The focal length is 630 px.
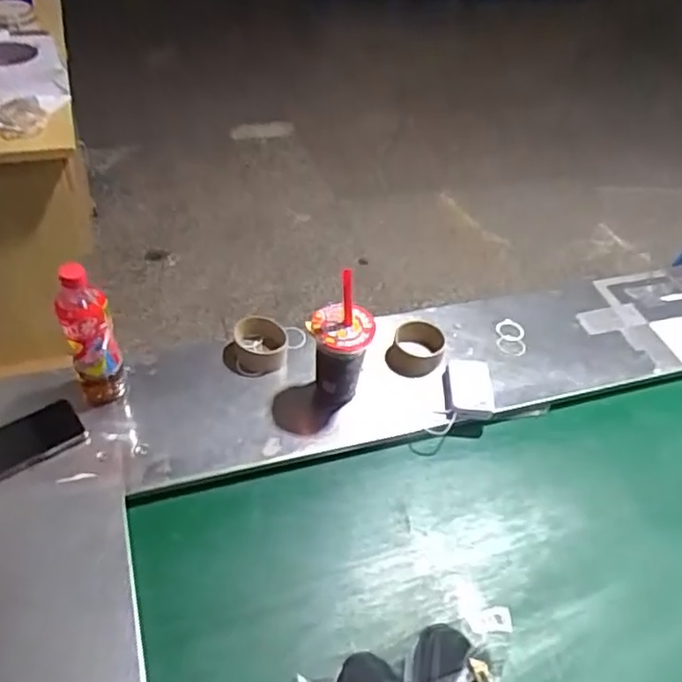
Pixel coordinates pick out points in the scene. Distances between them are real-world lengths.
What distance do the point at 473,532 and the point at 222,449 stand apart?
356mm

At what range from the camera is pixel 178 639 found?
2.336 feet

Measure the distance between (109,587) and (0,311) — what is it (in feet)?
3.377

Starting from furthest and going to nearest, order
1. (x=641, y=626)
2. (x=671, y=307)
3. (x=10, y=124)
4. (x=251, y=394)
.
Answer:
(x=10, y=124), (x=671, y=307), (x=251, y=394), (x=641, y=626)

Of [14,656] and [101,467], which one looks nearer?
[14,656]

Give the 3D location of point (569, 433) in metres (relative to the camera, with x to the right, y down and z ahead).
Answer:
(0.353, 0.144, 0.976)

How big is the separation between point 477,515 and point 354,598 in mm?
205

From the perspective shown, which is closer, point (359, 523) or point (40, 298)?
point (359, 523)

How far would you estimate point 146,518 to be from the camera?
0.807 metres

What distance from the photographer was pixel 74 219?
147.7cm

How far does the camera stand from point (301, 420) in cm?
92.9

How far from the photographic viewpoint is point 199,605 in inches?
29.18

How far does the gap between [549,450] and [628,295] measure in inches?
16.31

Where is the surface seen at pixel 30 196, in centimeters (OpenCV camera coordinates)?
(-70.4, -32.6, 143.2)

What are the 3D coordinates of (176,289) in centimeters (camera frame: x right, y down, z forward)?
(-54.8, -17.2, 210.9)

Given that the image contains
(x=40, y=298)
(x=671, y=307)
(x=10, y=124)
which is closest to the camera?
(x=671, y=307)

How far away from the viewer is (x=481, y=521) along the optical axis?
0.853 metres

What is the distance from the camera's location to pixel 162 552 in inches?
30.67

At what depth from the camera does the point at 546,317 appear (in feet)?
3.600

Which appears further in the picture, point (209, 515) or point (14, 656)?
point (209, 515)

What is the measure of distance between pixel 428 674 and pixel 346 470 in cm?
29.9

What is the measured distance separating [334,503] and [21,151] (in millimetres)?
1046

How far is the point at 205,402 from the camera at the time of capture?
93.9cm
